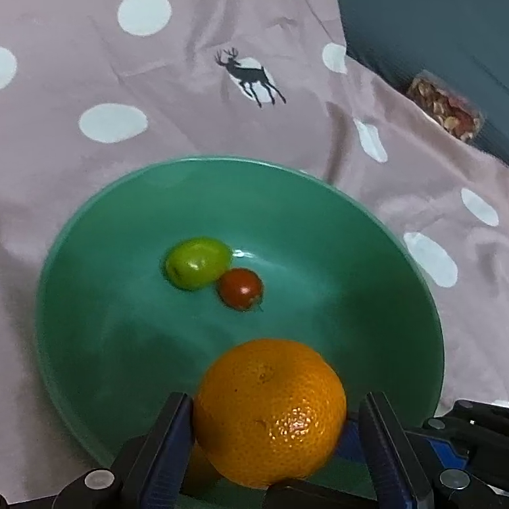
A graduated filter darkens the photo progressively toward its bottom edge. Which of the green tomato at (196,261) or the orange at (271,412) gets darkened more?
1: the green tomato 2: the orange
2
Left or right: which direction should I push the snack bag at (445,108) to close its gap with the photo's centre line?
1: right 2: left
2
